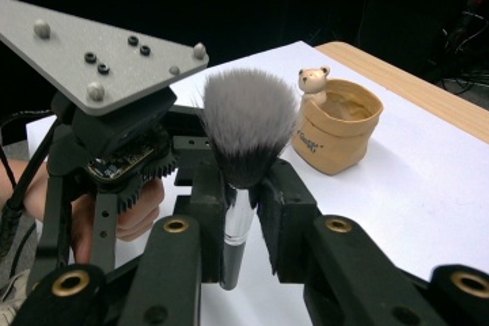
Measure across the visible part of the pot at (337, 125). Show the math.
Physical size ≈ 9.8 cm
Edges: (311, 165), (346, 81)
Apparent size = √((346 − 311)² + (165 − 81)²) = 91 px
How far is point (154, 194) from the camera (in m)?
0.192
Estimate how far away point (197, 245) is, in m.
0.065
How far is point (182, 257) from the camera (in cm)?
6.1
